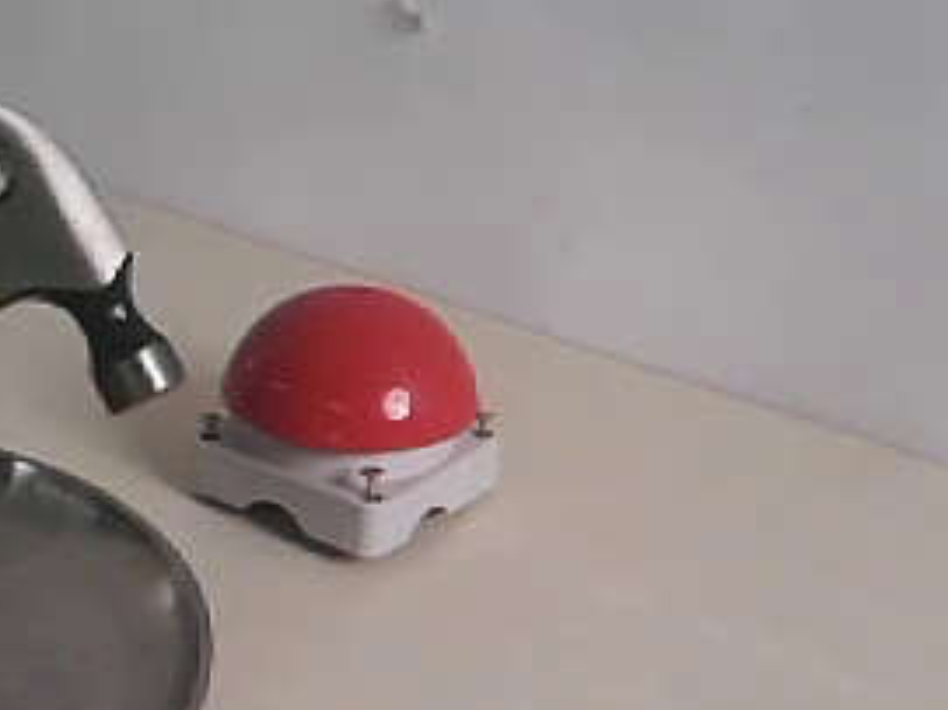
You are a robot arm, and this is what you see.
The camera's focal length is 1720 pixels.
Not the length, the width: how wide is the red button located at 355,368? roughly 8.6 cm
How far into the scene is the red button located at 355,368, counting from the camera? roughly 58.3 cm
